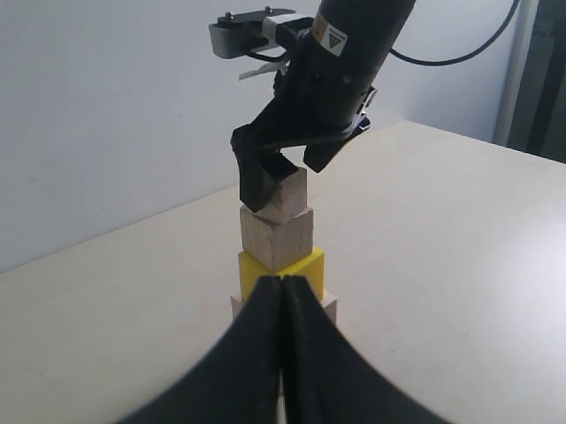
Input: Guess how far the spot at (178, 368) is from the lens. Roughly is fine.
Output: That's 47 centimetres.
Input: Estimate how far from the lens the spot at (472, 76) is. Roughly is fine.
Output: It's about 129 centimetres away.
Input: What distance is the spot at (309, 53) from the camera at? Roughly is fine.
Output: 31 centimetres from the camera.
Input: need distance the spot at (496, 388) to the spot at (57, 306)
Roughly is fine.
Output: About 52 centimetres.
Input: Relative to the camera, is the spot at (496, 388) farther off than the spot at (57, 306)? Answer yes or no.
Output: No
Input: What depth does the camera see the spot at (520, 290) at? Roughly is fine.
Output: It's roughly 57 centimetres from the lens.
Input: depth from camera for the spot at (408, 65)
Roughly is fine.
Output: Maybe 107 centimetres.
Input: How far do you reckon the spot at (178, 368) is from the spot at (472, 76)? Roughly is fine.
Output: I'd say 119 centimetres.
